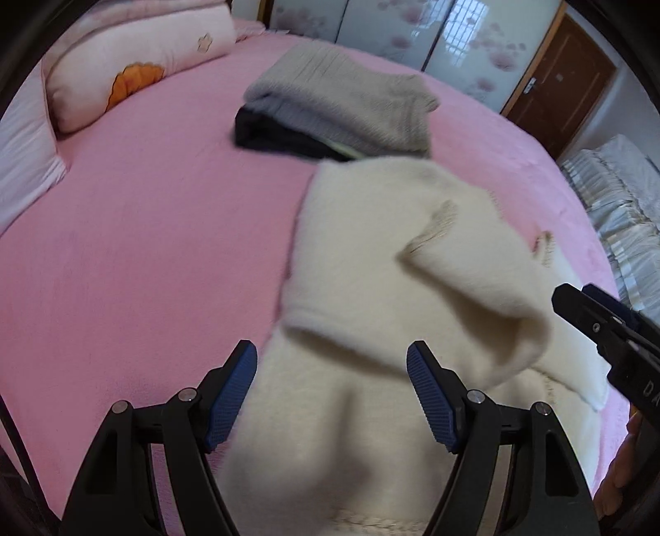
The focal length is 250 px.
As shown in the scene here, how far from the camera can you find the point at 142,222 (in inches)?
7.62

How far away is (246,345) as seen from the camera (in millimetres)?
106

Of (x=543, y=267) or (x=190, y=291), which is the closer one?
(x=190, y=291)

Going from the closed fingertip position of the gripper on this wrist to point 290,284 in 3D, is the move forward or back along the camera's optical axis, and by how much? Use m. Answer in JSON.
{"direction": "forward", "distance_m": 0.053}

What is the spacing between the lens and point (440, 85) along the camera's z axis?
83.5 centimetres

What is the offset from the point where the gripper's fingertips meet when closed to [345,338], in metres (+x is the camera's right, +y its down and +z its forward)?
(0.012, 0.005, 0.037)

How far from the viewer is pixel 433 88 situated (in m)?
0.744

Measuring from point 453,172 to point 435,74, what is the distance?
1.777 meters

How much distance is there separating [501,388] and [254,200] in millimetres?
296

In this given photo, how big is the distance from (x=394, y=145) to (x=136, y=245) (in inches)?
11.67

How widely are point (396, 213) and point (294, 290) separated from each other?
134 mm

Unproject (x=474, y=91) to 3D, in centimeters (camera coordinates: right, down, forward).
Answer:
(112.5, -145.1, 129.6)

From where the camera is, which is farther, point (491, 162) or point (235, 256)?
point (491, 162)

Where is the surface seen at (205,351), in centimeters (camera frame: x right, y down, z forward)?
(-8.3, 4.9, 15.3)

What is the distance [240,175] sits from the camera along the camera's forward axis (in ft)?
0.819

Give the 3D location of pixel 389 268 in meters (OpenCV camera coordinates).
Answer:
(0.051, -0.010, 0.208)

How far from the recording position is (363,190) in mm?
249

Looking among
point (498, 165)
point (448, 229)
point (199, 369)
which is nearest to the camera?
point (199, 369)

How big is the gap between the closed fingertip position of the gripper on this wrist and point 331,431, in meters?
0.062

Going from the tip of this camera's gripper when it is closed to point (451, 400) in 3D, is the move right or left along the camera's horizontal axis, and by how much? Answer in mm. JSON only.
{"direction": "right", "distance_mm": 41}

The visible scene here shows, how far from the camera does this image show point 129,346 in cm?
13.9

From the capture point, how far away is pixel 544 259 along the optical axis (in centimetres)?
28.7

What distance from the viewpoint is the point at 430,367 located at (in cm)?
8.9

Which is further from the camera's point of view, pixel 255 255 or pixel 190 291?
pixel 255 255

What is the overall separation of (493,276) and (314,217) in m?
0.168

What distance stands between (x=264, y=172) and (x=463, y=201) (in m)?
0.248

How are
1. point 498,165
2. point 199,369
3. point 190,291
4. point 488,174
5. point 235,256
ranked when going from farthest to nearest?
point 498,165 → point 488,174 → point 235,256 → point 190,291 → point 199,369
